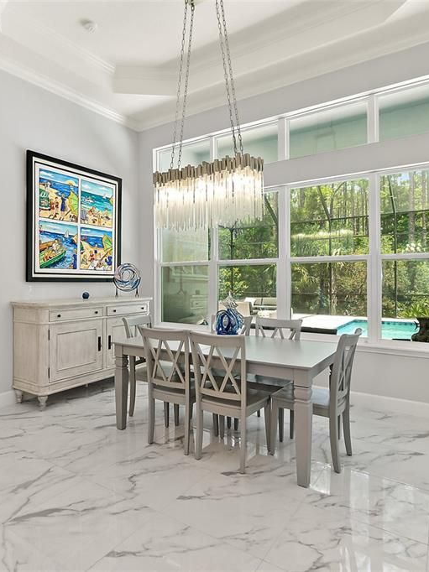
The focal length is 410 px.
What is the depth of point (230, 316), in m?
3.33
